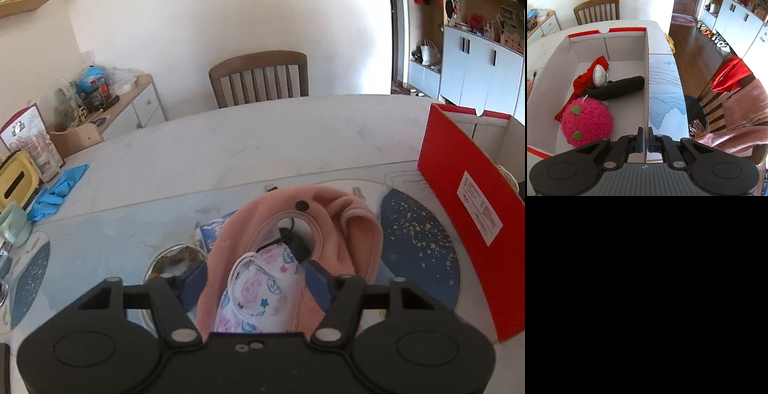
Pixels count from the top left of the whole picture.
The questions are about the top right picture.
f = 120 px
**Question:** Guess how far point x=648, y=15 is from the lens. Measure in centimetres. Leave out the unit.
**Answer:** 101

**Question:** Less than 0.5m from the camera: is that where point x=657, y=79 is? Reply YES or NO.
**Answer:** YES

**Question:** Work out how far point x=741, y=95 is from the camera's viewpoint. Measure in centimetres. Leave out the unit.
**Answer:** 34

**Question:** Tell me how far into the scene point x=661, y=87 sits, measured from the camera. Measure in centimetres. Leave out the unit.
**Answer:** 28

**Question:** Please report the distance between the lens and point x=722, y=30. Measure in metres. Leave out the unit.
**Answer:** 1.59

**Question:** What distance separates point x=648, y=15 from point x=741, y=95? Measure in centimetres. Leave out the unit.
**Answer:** 114

